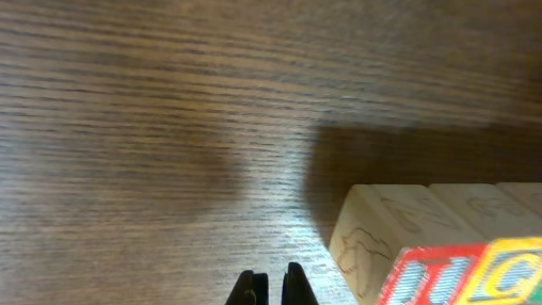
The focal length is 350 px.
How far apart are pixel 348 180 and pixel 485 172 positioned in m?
0.055

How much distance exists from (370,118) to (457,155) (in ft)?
0.129

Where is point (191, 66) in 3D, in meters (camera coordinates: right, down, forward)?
(-0.019, -0.021, 0.084)

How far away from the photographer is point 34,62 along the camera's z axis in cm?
7.5

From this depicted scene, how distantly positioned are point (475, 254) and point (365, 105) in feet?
0.171

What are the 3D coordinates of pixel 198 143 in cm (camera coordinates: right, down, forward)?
(-2.0, -0.2, 9.4)

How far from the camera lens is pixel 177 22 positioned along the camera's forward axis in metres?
0.079

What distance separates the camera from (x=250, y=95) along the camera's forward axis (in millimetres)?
91

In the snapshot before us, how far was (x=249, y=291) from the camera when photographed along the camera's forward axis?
0.079m

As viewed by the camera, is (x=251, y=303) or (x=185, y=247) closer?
(x=251, y=303)

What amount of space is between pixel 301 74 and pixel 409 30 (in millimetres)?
31

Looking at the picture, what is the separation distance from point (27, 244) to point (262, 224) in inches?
2.72

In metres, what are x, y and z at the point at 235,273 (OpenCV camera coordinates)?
(-0.013, 0.043, 0.120)

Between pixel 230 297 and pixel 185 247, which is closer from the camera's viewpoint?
pixel 230 297

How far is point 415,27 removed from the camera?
0.094 m

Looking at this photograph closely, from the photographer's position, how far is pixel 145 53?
0.081m

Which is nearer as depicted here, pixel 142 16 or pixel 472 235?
pixel 142 16

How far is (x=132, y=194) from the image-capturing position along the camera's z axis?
0.096 meters

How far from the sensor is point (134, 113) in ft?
0.282

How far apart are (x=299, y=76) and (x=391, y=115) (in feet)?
0.107

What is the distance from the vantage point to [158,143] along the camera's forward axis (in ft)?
0.299
